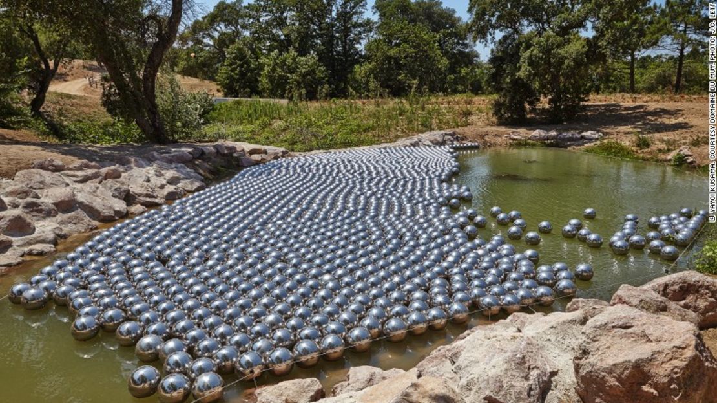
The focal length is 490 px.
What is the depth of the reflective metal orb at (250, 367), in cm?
451.2
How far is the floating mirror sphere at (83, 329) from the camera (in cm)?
522.3
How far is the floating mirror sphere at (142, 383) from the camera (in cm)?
428.1
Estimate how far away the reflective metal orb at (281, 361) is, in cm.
457.0
